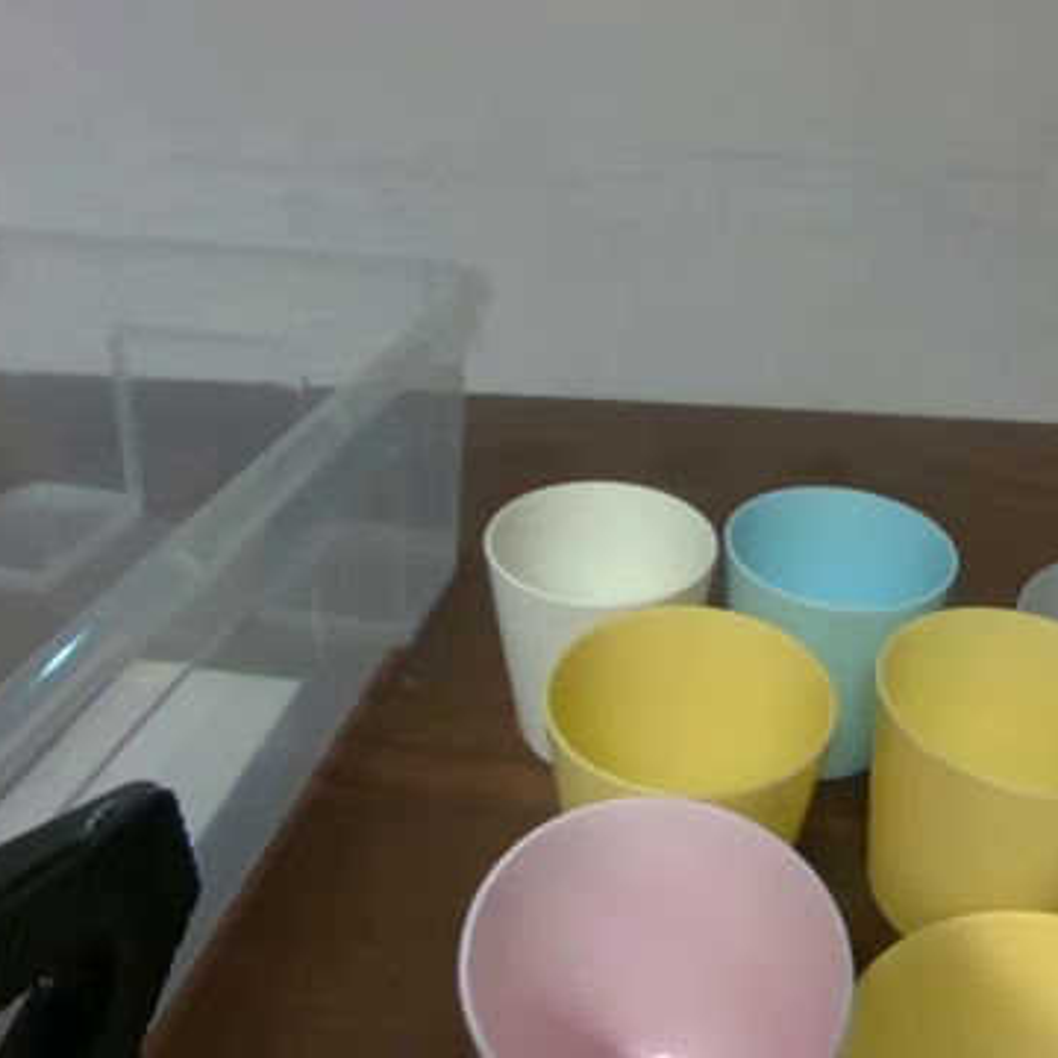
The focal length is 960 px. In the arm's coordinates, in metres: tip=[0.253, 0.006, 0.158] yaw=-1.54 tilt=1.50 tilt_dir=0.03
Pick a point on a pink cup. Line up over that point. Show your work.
Pink cup: pixel (656, 941)
Where the gripper would land: below the image
Offset right in the image ≈ 0.004 m
Offset up in the image ≈ 0.087 m
Image right, in the arm's axes = (cos(yaw), sin(yaw)) = (cos(-1.54), sin(-1.54)) = (0.031, -1.000)
Image up, in the arm's axes = (-sin(yaw), cos(yaw)) = (1.000, 0.031)
Move = offset right × image right + offset up × image up = 0.004 × (0.031, -1.000) + 0.087 × (1.000, 0.031) = (0.087, -0.001) m
New position = tip + move = (0.253, 0.006) + (0.087, -0.001) = (0.340, 0.005) m
Distance to move = √(0.087² + (-0.001)²) = 0.087 m
Lined up already (within 0.02 m)? 0.087 ≥ 0.02, so no
